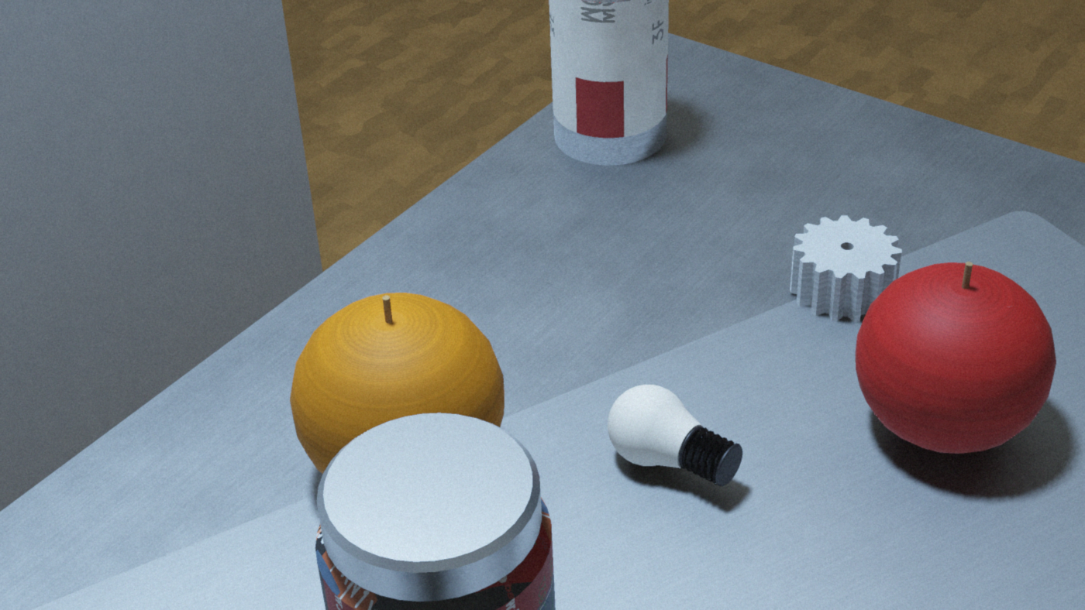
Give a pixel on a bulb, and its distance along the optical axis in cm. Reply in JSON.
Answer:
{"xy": [669, 436], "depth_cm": 56.8}

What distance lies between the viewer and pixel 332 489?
1.420 ft

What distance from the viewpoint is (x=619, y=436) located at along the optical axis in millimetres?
574

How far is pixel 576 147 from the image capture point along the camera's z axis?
74.8cm

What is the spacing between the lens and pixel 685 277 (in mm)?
678

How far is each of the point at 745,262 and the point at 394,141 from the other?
1.503 metres

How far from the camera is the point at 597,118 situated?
732mm

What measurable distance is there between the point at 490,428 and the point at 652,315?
22.0cm

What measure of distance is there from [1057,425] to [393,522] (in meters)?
0.290

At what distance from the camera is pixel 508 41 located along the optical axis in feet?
7.704

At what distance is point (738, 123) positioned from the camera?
0.772 meters

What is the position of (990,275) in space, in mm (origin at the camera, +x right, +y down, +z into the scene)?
(158, -10, 567)

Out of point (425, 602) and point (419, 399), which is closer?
point (425, 602)

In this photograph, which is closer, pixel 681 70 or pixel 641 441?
pixel 641 441

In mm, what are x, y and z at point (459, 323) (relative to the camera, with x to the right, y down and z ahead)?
(-29, 7, 557)

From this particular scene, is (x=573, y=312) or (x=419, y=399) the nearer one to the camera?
(x=419, y=399)

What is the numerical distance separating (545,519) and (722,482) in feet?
0.439

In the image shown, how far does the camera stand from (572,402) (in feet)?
2.023
